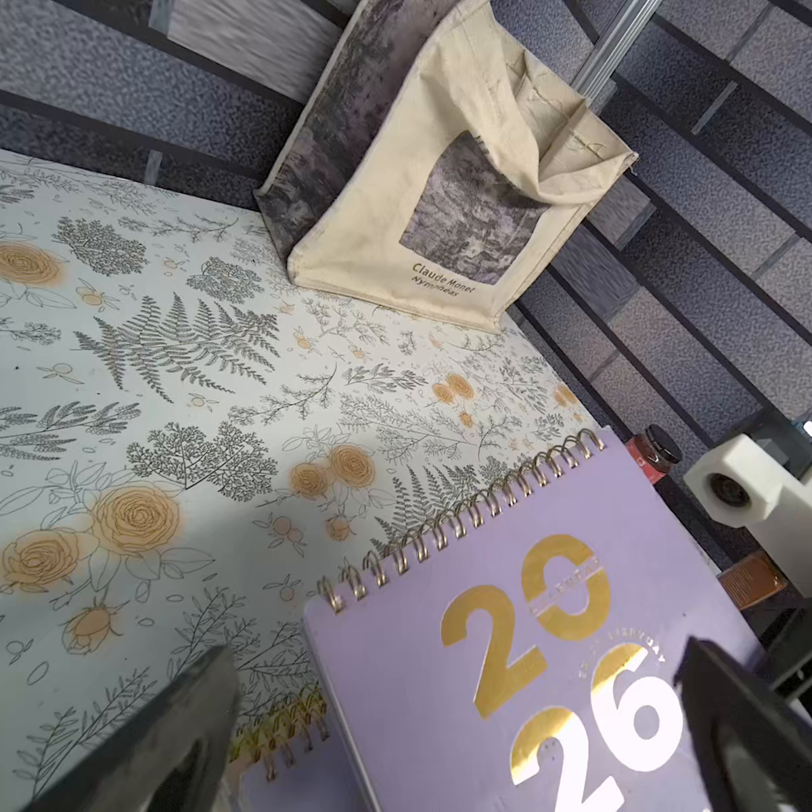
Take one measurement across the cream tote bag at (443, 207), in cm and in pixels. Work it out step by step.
Actual size ≈ 36.8 cm
Edge pixels: (369, 300), (551, 73)
Size in pixels = √((551 − 369)² + (300 − 73)²) = 291 px
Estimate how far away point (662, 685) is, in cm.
17.1
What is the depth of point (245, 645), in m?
0.238
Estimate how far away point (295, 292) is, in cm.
47.3
